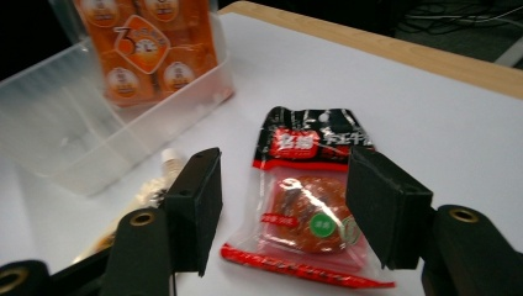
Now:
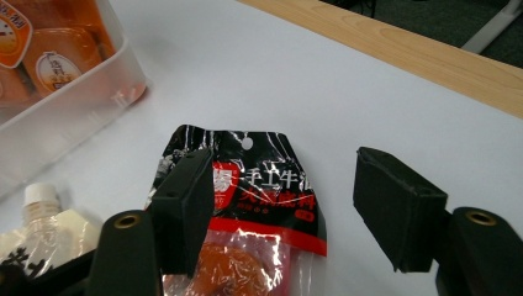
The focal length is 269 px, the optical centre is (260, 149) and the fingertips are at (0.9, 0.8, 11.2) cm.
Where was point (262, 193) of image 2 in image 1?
[337, 148]
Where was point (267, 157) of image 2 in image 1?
[338, 125]
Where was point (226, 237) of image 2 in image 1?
[316, 172]
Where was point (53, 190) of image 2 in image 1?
[179, 154]
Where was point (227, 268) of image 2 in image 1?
[323, 187]
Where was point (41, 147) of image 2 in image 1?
[162, 130]
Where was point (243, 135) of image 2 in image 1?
[320, 112]
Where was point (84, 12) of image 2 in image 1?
[203, 35]
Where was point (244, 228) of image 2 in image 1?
[329, 167]
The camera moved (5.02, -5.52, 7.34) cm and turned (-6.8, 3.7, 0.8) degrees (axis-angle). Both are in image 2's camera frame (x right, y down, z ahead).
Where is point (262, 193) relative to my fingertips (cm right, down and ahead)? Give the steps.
Match in image 1: (337, 148)
Lens distortion: small
Corrected for the turn = (337, 148) rotated by (6.8, -3.7, -0.8) degrees = (319, 115)
Parallax in y = 115 - 193 = -78 px
Pixels from centre = 115 - 149 = -34 px
Depth = (focal length × move down - pixels from centre × move ahead) / parallax = (269 × (-5.52) - (-34) × 7.34) / (-78) = (-1484.88 - (-249.56)) / (-78) = -1235.32 / (-78) = 15.8 cm
Right of the camera = (x - centre x) × depth / focal length = (262 - 260) × 15.8 / 269 = 0.1 cm
Down from the camera = (y - centre y) × depth / focal length = (193 - 149) × 15.8 / 269 = 2.6 cm
Offset = (right, down, depth) - fingertips = (0.1, 2.6, 15.8) - (0.9, 0.8, 11.2) = (-0.8, 1.8, 4.6) cm
Between the fingers? no
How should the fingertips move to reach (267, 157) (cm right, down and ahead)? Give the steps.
Match in image 1: (338, 125)
Lens distortion: small
Corrected for the turn = (338, 125) rotated by (6.8, -3.7, -0.8) degrees = (320, 92)
Parallax in y = 92 - 157 = -65 px
Pixels from centre = 92 - 149 = -57 px
Depth = (focal length × move down - pixels from centre × move ahead) / parallax = (269 × (-5.52) - (-57) × 7.34) / (-65) = (-1484.88 - (-418.38)) / (-65) = -1066.5 / (-65) = 16.4 cm
Right of the camera = (x - centre x) × depth / focal length = (267 - 260) × 16.4 / 269 = 0.4 cm
Down from the camera = (y - centre y) × depth / focal length = (157 - 149) × 16.4 / 269 = 0.5 cm
Offset = (right, down, depth) - fingertips = (0.4, 0.5, 16.4) - (0.9, 0.8, 11.2) = (-0.5, -0.3, 5.2) cm
Between the fingers? no
